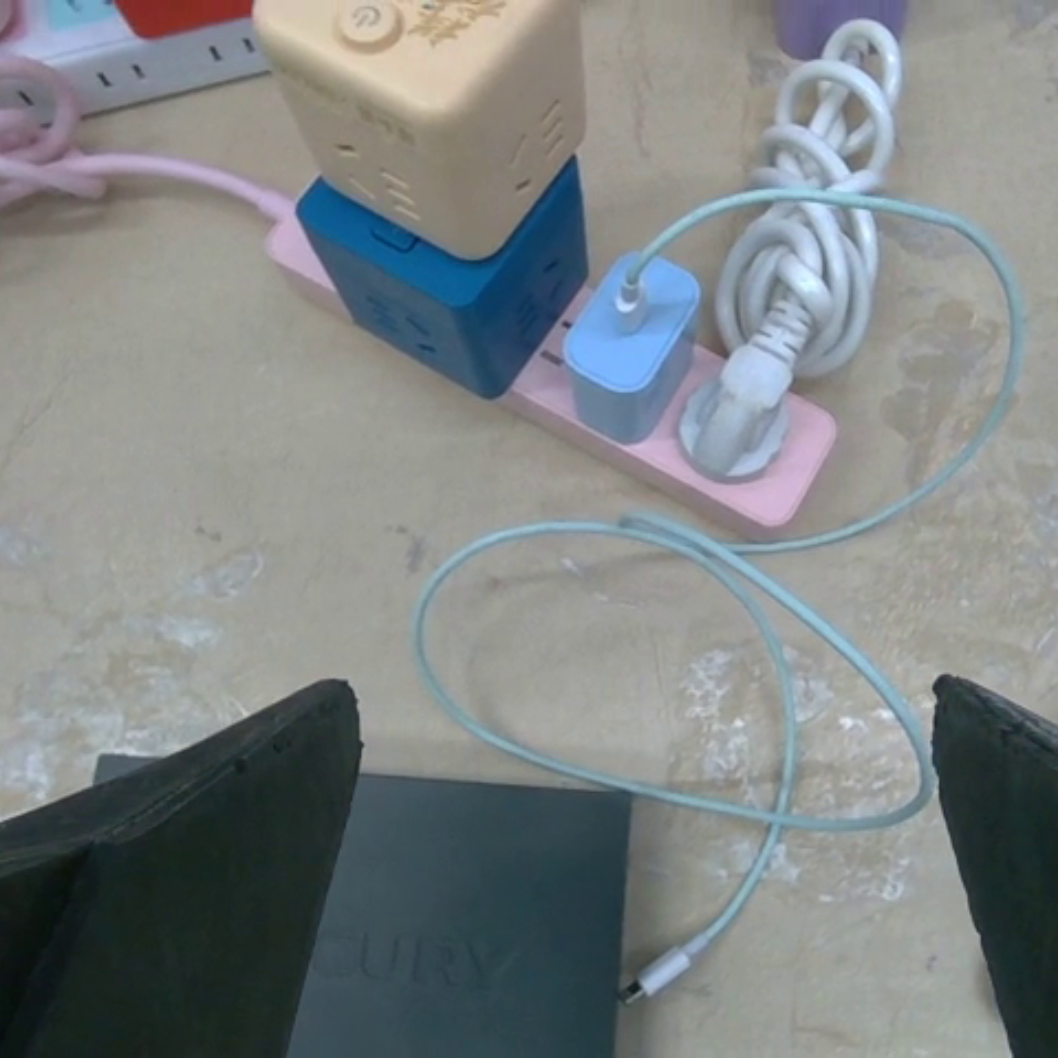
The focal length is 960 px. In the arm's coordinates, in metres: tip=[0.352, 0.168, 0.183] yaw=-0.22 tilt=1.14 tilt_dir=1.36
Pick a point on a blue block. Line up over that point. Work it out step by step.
Blue block: at (466, 314)
Spot straight below the gripper: (667, 788)
Error right in the picture ≈ -0.052 m
Error up in the picture ≈ 0.118 m
Picture right, in the arm's axes = (cos(yaw), sin(yaw)) = (cos(-0.22), sin(-0.22)) = (0.976, -0.218)
Picture up, in the arm's axes = (-sin(yaw), cos(yaw)) = (0.218, 0.976)
Move = error right × picture right + error up × picture up = -0.052 × (0.976, -0.218) + 0.118 × (0.218, 0.976) = (-0.025, 0.127) m
New position = tip + move = (0.352, 0.168) + (-0.025, 0.127) = (0.327, 0.295) m
Distance to move = √((-0.025)² + 0.127²) = 0.129 m
Lined up before the move (within 0.02 m)? 0.129 ≥ 0.02, so no
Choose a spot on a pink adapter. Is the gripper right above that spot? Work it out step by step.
Pink adapter: at (752, 505)
Spot straight below the gripper: (667, 788)
Error right in the picture ≈ 0.028 m
Error up in the picture ≈ 0.083 m
Picture right, in the arm's axes = (cos(yaw), sin(yaw)) = (cos(-0.22), sin(-0.22)) = (0.976, -0.218)
Picture up, in the arm's axes = (-sin(yaw), cos(yaw)) = (0.218, 0.976)
Move = error right × picture right + error up × picture up = 0.028 × (0.976, -0.218) + 0.083 × (0.218, 0.976) = (0.045, 0.075) m
New position = tip + move = (0.352, 0.168) + (0.045, 0.075) = (0.397, 0.243) m
Distance to move = √(0.045² + 0.075²) = 0.087 m
Lined up (within 0.02 m)? 0.087 ≥ 0.02, so no
